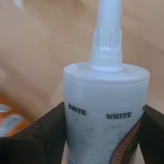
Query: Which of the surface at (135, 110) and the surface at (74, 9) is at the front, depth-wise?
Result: the surface at (135, 110)
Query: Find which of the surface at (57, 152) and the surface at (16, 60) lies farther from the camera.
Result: the surface at (16, 60)
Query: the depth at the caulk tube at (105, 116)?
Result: 2.8 inches
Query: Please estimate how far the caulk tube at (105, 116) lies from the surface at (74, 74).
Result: 1.0 inches
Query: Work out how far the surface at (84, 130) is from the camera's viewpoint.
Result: 3.0 inches
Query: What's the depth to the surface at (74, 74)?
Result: 2.9 inches
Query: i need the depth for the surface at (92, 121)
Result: 2.9 inches
